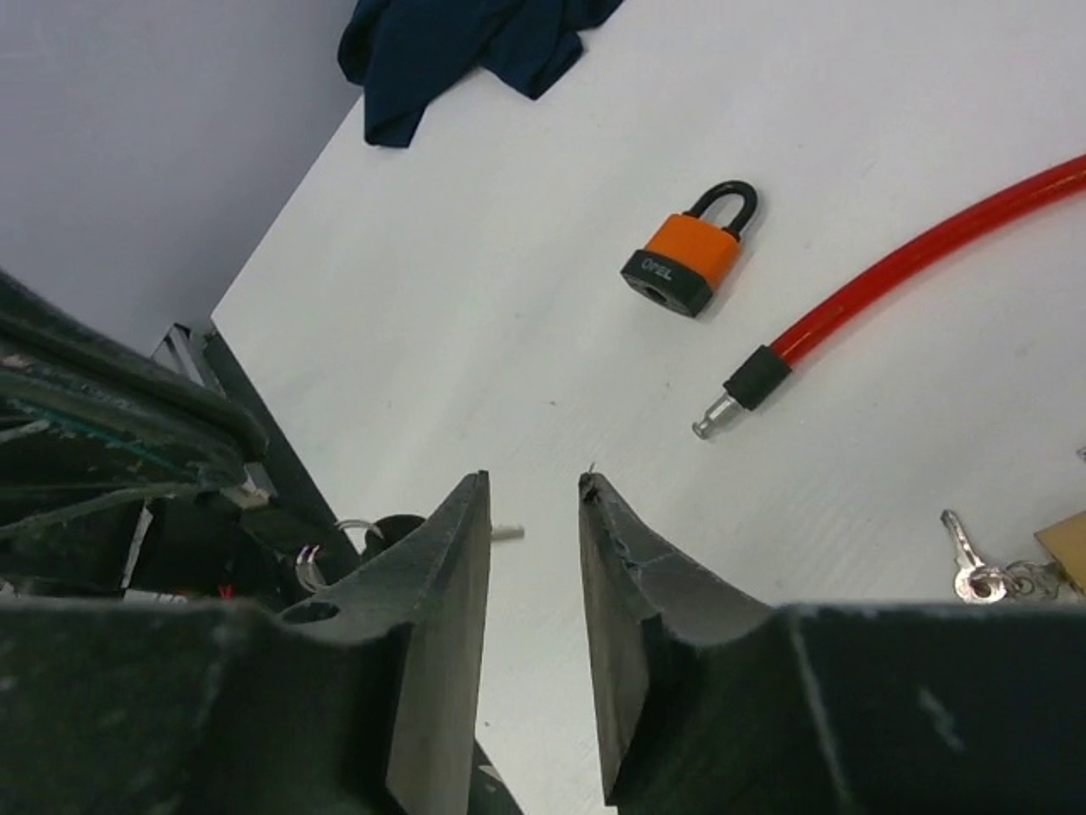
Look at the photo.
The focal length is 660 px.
Operator: How long is the small padlock physically? In m, please.
Robot: 0.073 m
Operator: How far does the camera sit from the small padlock? In m, please.
Robot: 0.312 m
Operator: Checking: how far is the key at (978, 581) from my camera right now? In m, please.
Robot: 0.224 m
